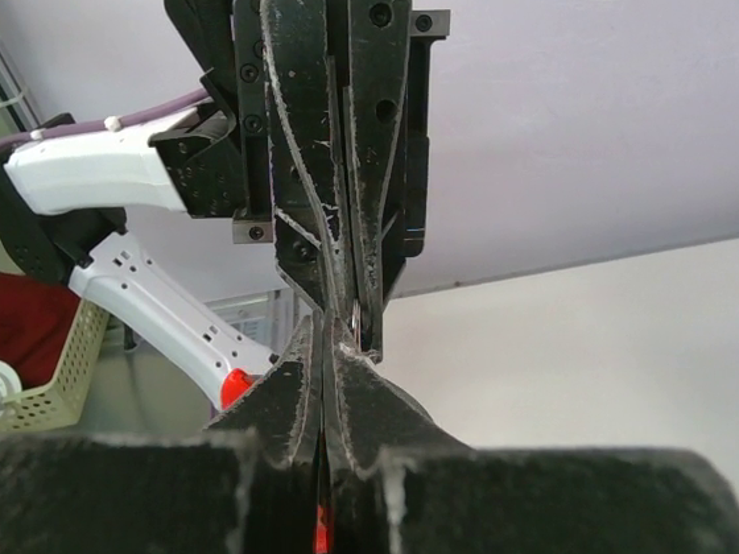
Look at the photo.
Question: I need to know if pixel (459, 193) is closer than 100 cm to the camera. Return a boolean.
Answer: true

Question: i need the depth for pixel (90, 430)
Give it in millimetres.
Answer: 711 mm

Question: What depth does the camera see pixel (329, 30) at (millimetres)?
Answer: 186 mm

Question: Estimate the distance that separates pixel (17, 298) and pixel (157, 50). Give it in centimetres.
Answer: 46.2 cm

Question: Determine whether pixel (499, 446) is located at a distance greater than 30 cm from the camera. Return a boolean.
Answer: true

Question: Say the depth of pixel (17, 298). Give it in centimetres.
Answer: 83.0 cm

